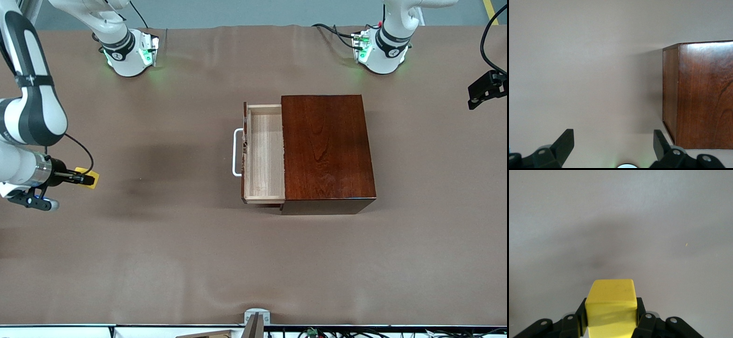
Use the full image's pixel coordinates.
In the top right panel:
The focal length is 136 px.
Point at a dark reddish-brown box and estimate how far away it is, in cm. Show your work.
Pixel: (701, 94)
Edges: (697, 42), (697, 148)
Span in pixels = 148 − 42 = 106 px
True span ≈ 33.5 cm
Depth = focal length × true span / span in pixels = 136 × 33.5 / 106 = 43.0 cm
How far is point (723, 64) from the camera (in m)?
0.387
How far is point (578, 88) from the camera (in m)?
0.655
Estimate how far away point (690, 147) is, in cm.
44.3
